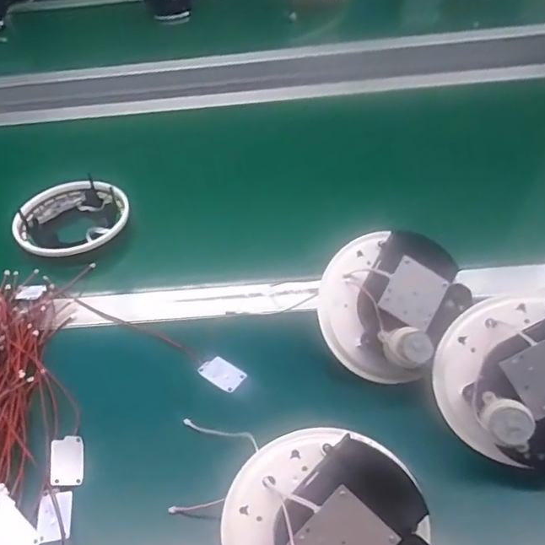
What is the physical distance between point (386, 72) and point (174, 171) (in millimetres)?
638

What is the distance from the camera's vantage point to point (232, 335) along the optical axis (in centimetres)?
47.3

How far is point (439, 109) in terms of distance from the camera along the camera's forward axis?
4.115 ft

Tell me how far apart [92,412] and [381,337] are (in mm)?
251

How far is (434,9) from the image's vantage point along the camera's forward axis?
1.203 m

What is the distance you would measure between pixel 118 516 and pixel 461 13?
1.188 meters

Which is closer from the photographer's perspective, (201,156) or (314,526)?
(314,526)

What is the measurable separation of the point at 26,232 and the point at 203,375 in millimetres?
297

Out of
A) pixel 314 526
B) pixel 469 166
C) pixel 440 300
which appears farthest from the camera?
pixel 469 166

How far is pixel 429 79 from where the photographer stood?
122.4 cm

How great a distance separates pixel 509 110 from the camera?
1.121 m

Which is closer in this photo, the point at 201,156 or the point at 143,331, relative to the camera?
the point at 143,331

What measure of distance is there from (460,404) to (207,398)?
200 mm

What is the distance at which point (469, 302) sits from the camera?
0.431 meters

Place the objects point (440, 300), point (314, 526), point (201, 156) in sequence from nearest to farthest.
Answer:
point (314, 526) < point (440, 300) < point (201, 156)

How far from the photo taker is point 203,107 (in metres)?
1.470

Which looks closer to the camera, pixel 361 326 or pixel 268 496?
pixel 268 496

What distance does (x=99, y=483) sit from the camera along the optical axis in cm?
37.2

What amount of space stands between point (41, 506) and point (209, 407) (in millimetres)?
149

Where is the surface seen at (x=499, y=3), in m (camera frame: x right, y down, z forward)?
(0.496, -0.589, 1.236)

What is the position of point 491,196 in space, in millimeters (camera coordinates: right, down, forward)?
(504, -172, 1252)

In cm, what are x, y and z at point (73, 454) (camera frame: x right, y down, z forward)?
(-15.9, 14.6, 38.2)

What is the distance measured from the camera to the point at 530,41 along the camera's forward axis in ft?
3.394
